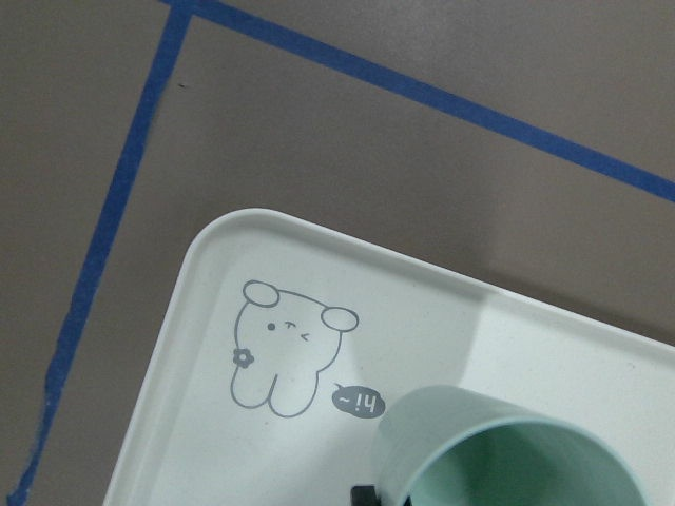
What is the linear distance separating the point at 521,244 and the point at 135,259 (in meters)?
0.195

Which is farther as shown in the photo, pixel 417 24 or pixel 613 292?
pixel 613 292

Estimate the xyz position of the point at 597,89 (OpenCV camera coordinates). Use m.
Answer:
(0.134, -0.084, 0.251)

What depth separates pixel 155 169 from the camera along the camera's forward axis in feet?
0.758

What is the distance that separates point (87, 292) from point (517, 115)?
23.0 centimetres

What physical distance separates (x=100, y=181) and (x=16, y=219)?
1.68 inches

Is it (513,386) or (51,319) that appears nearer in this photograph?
(51,319)

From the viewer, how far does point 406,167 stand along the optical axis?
0.244 metres

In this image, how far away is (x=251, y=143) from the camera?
235mm

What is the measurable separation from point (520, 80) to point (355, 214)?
0.108 metres

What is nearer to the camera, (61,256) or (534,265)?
(61,256)

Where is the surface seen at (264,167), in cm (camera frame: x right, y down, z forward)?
(-3.6, -4.1, 23.6)

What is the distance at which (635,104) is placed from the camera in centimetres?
25.4

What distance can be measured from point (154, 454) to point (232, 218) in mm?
124

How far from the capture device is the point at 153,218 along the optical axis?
233mm

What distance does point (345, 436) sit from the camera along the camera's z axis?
25.2 cm

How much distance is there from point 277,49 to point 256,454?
20.1 cm

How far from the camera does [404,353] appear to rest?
0.251 metres

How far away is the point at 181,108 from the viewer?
0.754 ft

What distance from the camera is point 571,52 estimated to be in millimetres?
247

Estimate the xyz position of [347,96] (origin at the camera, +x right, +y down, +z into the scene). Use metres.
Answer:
(0.005, -0.076, 0.237)
